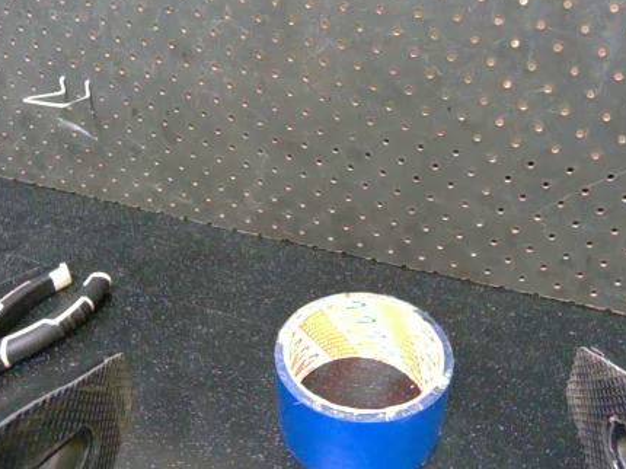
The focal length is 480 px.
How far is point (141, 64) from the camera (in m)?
0.393
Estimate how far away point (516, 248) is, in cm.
35.7
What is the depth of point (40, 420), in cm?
7.0
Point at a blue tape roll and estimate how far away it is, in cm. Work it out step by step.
Location: (335, 434)
Edge pixels: (277, 380), (449, 380)
Size in pixels = 449 - 277 = 172 px
True size ~ 8.2 cm
Distance = focal length * true size / size in pixels = 480 * 8.2 / 172 = 22.9 cm
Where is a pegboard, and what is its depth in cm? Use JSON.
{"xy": [526, 139], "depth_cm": 32.4}
